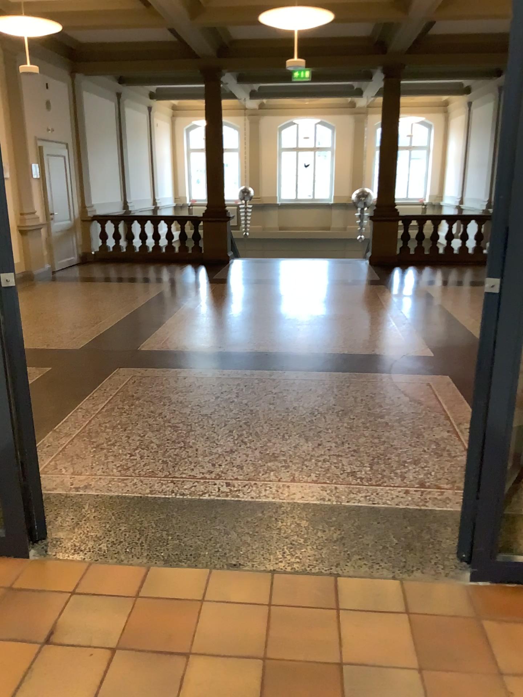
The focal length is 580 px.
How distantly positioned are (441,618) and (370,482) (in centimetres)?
98

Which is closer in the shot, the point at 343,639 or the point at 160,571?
the point at 343,639

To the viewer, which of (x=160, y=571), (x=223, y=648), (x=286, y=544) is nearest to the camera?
(x=223, y=648)

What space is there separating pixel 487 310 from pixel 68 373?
3524 mm

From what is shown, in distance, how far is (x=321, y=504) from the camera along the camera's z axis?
2.81 metres

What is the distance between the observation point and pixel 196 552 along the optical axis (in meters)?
2.44

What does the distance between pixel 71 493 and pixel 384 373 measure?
2.65 metres

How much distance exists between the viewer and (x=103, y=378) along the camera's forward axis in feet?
14.9

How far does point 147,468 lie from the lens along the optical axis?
316 cm

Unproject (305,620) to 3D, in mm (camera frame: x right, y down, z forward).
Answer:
(158, 992, 2047)

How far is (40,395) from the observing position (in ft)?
13.9

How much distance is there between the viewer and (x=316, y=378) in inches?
179

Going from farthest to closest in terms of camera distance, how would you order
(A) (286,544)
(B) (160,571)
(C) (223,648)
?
(A) (286,544) → (B) (160,571) → (C) (223,648)

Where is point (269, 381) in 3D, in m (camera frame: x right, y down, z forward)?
(0.07, 0.31, 4.51)

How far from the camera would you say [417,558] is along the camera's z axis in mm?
2393

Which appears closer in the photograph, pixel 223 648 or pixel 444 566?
pixel 223 648

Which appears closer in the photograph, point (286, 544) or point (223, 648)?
point (223, 648)

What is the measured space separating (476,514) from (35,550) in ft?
5.92

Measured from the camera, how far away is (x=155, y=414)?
3889 millimetres

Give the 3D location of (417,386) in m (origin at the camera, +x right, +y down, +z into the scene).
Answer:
(1.17, 0.34, 4.34)

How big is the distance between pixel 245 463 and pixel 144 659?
4.64 ft

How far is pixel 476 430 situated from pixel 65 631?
165 cm

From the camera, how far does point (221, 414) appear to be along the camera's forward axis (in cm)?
390
